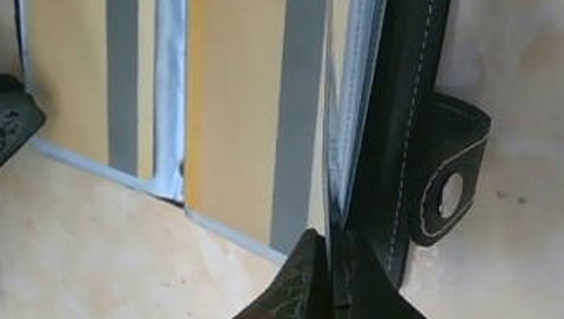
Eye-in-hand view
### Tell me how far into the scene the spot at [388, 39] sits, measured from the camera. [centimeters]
About 17.1 centimetres.

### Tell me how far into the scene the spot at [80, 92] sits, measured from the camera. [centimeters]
About 24.4 centimetres.

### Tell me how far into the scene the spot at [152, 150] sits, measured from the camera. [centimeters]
About 23.3 centimetres.

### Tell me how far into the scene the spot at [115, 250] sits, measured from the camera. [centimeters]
About 28.0 centimetres.

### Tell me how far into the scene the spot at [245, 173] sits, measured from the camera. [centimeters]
About 20.6 centimetres.

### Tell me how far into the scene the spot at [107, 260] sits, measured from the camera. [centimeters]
About 28.5 centimetres.

